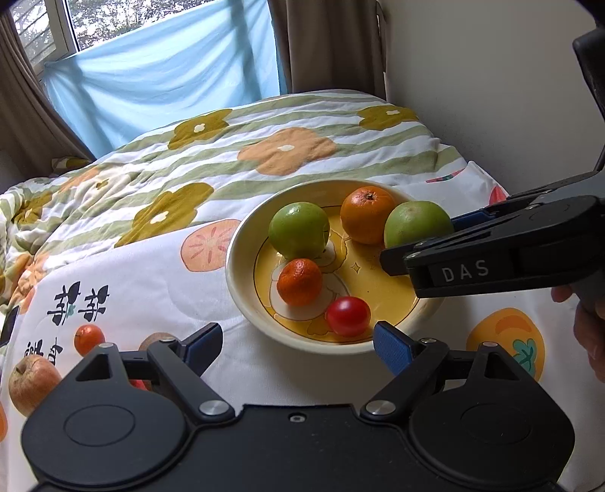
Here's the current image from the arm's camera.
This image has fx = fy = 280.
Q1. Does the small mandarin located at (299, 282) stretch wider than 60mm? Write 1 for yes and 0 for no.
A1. 0

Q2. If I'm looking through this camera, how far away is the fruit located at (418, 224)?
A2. Somewhere near 17cm.

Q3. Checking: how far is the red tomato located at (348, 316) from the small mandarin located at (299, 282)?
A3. It comes to 5cm.

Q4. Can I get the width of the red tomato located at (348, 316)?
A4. It's about 3cm across.

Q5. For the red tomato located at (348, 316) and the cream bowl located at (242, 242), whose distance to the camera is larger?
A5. The cream bowl is the more distant one.

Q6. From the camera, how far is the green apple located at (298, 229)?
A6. The depth is 24cm.

